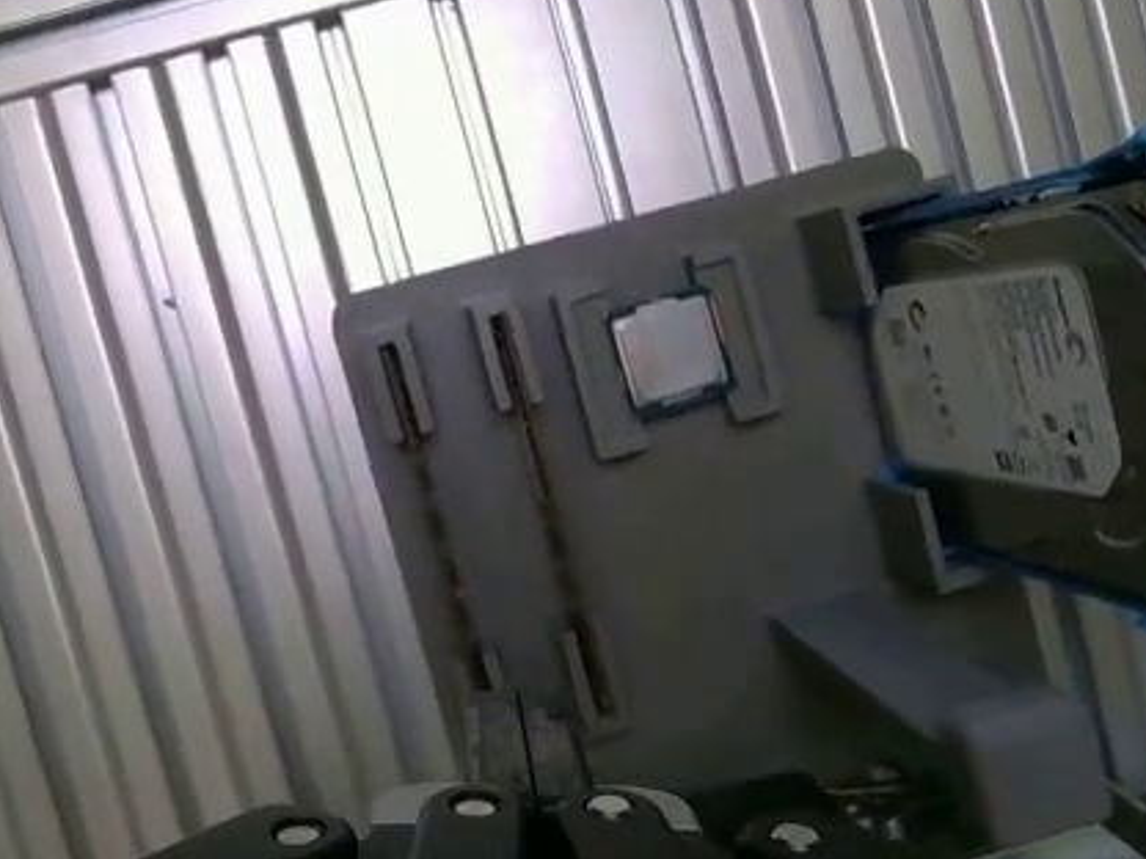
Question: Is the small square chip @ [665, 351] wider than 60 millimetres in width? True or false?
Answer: False

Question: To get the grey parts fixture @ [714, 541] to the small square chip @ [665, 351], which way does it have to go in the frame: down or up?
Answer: Up

